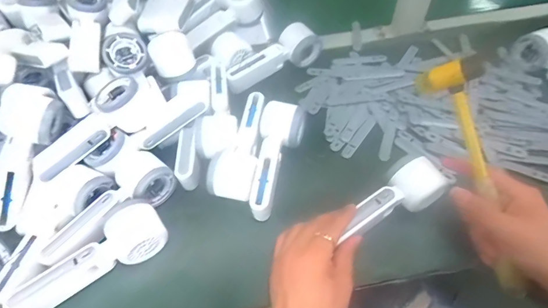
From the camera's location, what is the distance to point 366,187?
0.456m

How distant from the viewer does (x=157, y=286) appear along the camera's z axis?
0.414 meters

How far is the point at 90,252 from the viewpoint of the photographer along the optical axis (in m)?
0.368

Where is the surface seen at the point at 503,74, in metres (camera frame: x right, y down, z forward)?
(0.370, -0.129, 0.550)

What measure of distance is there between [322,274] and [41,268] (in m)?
0.305

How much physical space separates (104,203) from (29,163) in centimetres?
11.8

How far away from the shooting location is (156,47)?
1.601ft

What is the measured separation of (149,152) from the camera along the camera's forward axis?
444 millimetres

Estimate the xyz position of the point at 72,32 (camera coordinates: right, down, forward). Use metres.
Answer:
(-0.309, -0.186, 0.523)

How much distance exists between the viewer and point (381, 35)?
0.613 m

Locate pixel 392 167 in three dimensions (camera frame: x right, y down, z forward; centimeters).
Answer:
(16.1, 1.9, 46.4)

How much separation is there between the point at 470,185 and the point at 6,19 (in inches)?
30.71

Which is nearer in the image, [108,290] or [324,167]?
[108,290]

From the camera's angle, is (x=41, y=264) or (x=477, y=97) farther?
(x=477, y=97)

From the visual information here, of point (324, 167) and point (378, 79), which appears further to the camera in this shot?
point (378, 79)

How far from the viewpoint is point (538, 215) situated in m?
0.343

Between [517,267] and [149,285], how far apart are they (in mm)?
407

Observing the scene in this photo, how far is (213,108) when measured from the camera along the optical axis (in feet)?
1.596

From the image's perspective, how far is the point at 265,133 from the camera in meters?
0.463

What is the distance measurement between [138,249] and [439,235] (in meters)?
0.347

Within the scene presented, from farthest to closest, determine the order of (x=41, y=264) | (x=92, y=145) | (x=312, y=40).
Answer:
1. (x=312, y=40)
2. (x=92, y=145)
3. (x=41, y=264)

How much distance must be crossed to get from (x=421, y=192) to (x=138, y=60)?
411 millimetres

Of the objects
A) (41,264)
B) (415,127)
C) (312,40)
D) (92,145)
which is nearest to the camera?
(41,264)
